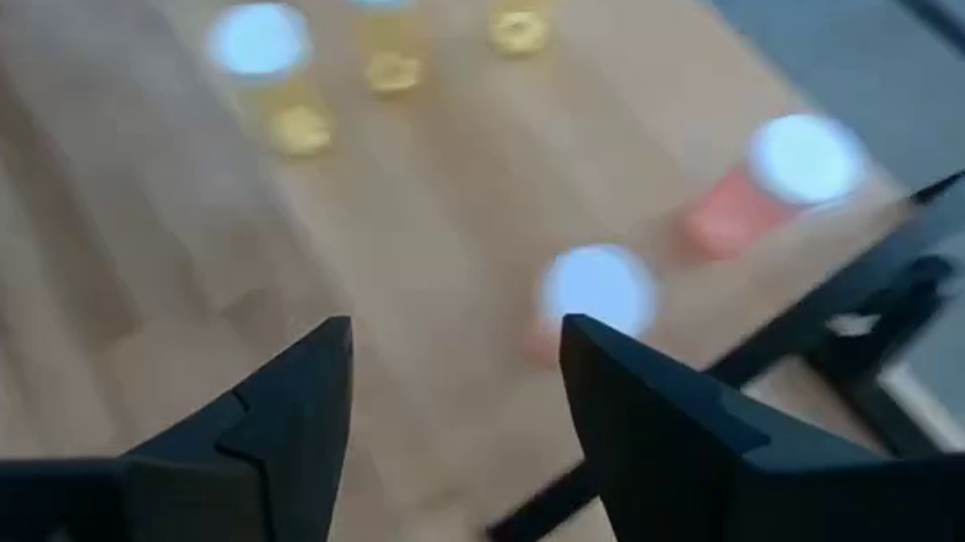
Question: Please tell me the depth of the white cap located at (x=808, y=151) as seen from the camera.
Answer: 152 mm.

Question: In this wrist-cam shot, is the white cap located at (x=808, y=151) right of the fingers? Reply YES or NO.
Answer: YES.

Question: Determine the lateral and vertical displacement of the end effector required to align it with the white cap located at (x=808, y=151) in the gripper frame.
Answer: Right by 96 mm, up by 24 mm.

